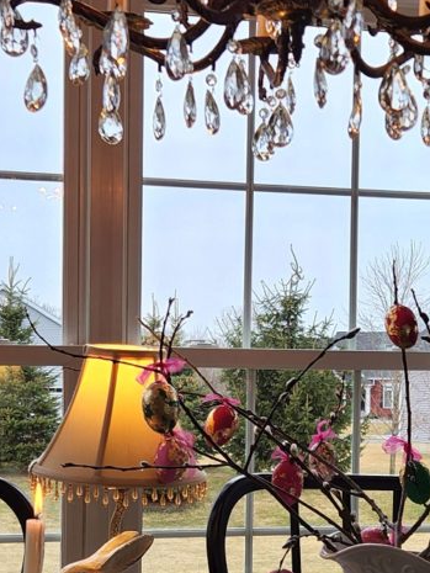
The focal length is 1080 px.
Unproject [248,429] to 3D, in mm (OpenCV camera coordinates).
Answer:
(79, 336, 2535)

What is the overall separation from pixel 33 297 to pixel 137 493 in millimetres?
743

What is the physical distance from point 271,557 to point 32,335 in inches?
30.3

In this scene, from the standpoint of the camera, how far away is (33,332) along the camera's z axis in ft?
7.80

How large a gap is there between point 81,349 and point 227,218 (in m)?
0.48

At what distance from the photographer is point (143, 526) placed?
2.50m

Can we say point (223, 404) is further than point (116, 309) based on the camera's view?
No

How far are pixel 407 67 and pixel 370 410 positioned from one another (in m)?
1.31

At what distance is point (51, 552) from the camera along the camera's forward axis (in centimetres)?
242

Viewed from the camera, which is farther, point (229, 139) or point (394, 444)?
point (229, 139)

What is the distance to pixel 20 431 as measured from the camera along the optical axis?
2443 mm

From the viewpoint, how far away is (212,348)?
257cm

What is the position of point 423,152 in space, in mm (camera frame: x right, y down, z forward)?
(524, -334, 2792)

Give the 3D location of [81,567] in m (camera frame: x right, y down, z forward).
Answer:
(-0.17, 0.36, 1.35)

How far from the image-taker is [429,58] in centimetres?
152

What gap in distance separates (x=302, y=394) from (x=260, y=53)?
4.40ft

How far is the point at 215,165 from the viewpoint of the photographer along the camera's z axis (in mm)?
2621

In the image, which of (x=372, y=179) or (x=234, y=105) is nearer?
(x=234, y=105)

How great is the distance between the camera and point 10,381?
2445mm

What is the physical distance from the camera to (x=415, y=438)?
271 centimetres

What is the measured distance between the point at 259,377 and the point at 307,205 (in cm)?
44
